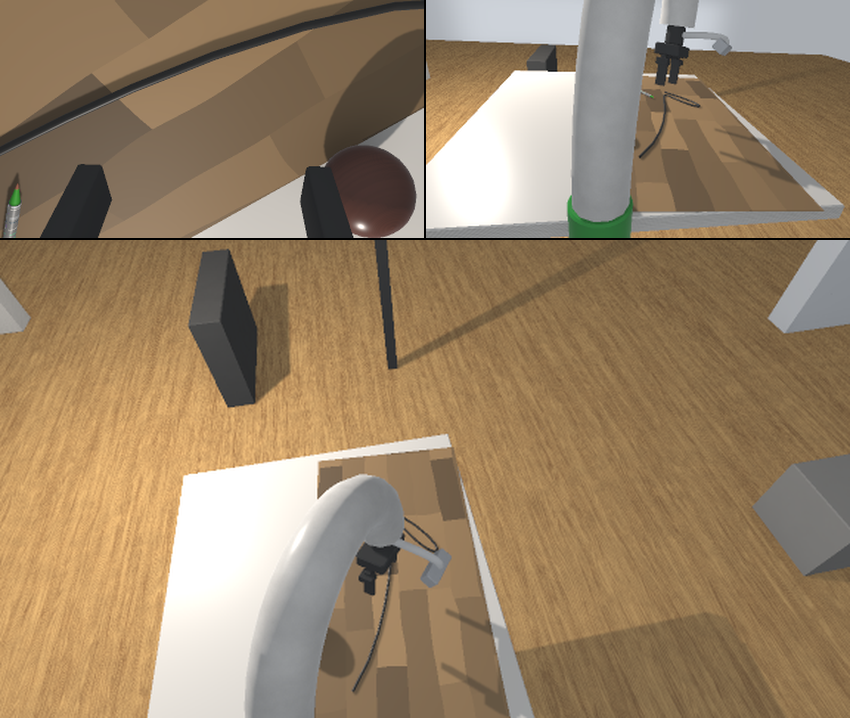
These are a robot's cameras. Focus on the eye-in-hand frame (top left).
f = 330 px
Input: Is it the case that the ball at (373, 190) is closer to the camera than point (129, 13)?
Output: no
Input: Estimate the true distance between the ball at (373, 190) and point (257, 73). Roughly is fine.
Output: 11 cm
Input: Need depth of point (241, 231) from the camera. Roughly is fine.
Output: 32 cm
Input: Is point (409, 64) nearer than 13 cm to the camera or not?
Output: no
